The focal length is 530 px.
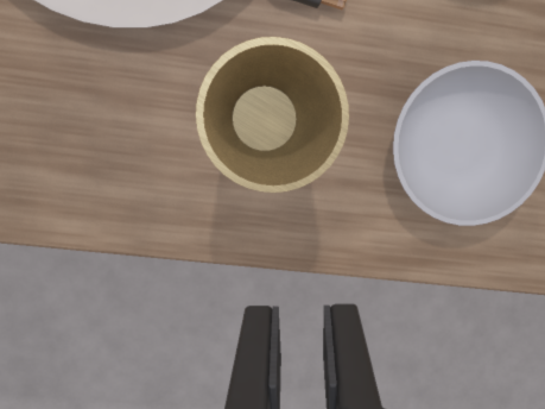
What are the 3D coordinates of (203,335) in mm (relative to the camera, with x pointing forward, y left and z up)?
(1105, 143, -274)

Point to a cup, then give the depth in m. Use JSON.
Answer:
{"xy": [272, 114], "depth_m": 0.339}

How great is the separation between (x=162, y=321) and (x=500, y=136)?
2.912 feet

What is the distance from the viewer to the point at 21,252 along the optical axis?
106.0 cm

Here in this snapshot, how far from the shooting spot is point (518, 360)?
3.777 feet

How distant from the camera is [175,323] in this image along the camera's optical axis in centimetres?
109.8

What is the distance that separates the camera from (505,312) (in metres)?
1.13

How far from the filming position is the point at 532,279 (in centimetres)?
36.9

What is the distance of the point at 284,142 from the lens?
34.2 centimetres

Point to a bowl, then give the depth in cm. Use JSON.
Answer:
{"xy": [471, 143], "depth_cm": 34.8}

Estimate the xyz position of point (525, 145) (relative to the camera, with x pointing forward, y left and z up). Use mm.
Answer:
(337, -165, 38)

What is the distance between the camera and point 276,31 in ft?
1.10

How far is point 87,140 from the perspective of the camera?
34.0 centimetres
